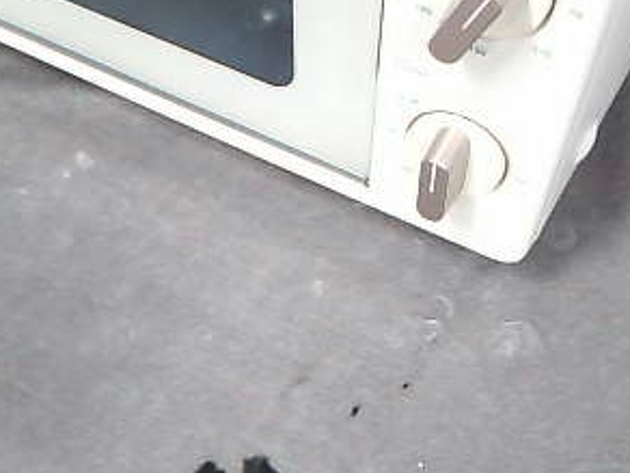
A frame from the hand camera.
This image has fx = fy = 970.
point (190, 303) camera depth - 16 inches
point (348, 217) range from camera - 17 inches
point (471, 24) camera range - 10 inches
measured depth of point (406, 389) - 15 inches
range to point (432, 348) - 15 inches
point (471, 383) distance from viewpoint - 15 inches
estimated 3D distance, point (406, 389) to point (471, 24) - 6 inches
